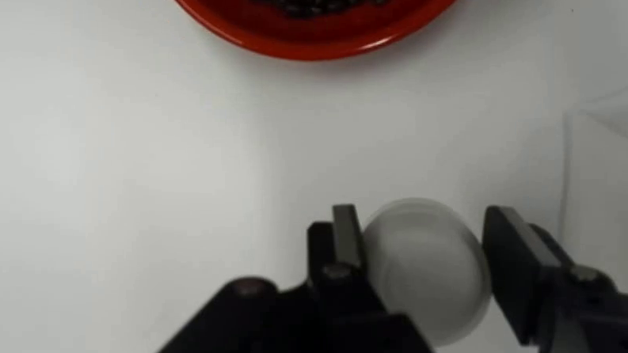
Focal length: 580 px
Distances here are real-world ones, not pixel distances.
Determine the distance from the spot at (596, 153) to the spot at (131, 195).
About 0.234 m
How far is the spot at (300, 126) from the spot at (337, 185)?
About 0.036 m
Does the photo show a round whitish lid? True or false?
True
